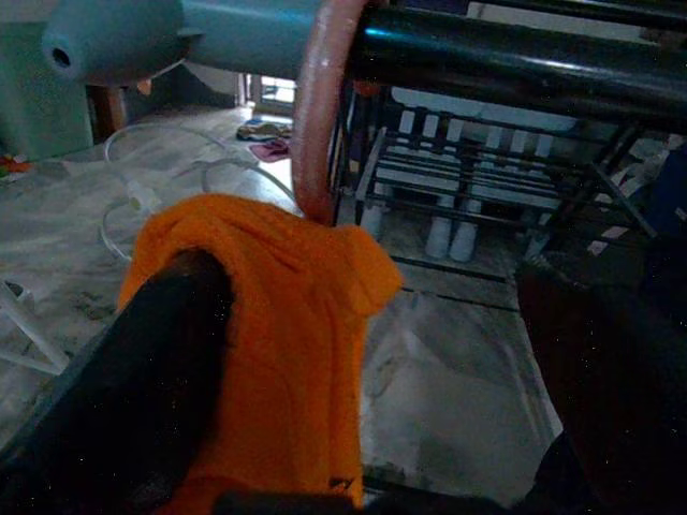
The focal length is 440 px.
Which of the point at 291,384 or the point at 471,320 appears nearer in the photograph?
the point at 291,384

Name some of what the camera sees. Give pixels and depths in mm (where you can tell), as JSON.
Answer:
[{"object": "hook", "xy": [311, 119], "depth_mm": 96}, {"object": "rail", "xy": [515, 64]}]

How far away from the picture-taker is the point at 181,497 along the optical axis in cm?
6.5

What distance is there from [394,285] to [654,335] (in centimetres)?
5.8

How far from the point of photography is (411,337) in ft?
3.54

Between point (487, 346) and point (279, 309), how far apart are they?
108.3 centimetres

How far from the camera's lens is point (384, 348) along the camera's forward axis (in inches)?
41.12

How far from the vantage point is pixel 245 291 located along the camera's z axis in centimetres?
7.6

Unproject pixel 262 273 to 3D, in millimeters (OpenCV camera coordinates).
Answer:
(-16, 4, 84)

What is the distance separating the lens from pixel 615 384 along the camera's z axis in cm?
6.6

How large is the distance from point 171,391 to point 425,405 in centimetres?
94.6

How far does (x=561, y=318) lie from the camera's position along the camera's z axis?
80 millimetres

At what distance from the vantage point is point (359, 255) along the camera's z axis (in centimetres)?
10.7

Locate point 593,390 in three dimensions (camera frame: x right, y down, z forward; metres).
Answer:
(0.042, 0.023, 0.072)

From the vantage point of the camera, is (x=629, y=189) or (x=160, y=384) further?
(x=629, y=189)

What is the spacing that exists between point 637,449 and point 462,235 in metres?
1.24

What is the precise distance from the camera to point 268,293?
8.4 cm
